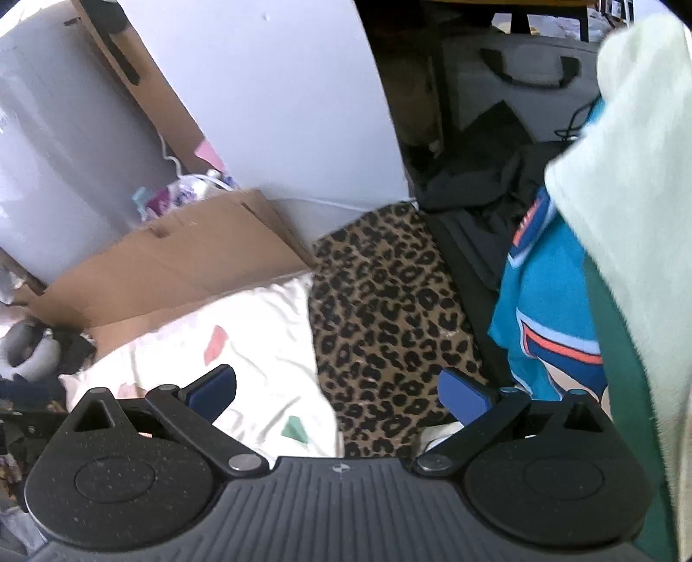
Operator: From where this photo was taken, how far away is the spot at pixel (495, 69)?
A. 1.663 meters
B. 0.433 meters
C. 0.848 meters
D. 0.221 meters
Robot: B. 0.433 meters
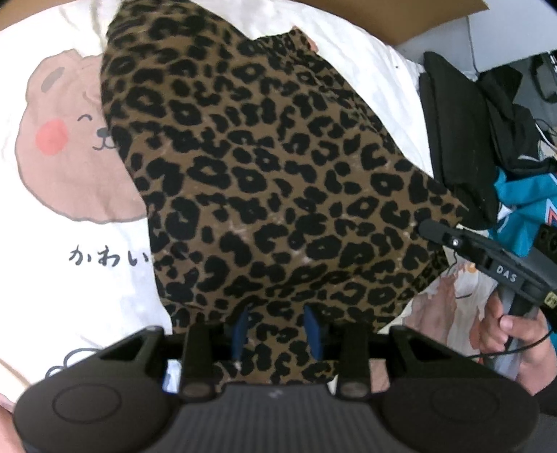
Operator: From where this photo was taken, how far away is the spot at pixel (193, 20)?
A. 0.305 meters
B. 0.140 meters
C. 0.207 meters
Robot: C. 0.207 meters
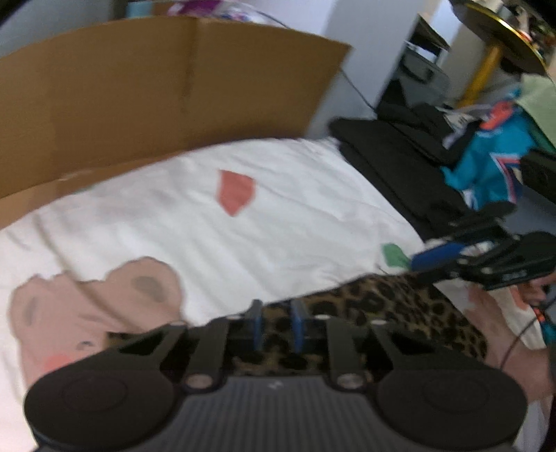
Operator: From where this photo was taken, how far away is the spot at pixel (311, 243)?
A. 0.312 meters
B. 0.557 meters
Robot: A. 0.312 meters
